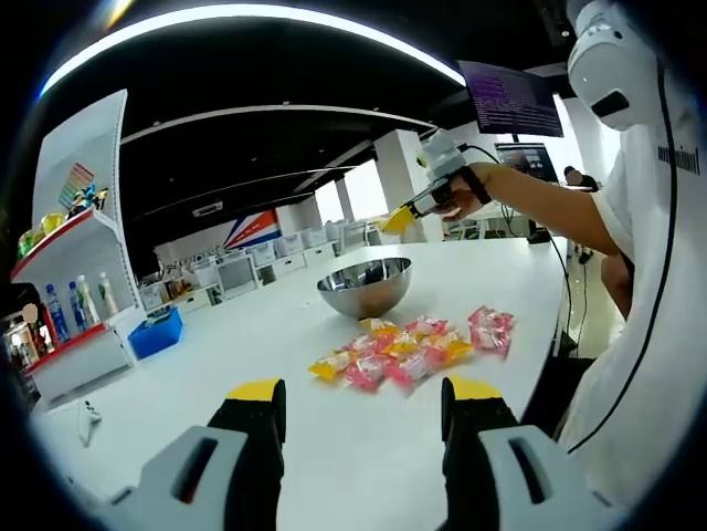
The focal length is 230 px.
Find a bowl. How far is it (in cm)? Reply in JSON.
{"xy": [365, 290], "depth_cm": 38.8}
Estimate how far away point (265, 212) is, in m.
5.88
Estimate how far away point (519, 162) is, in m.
0.81
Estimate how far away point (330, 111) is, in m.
2.96
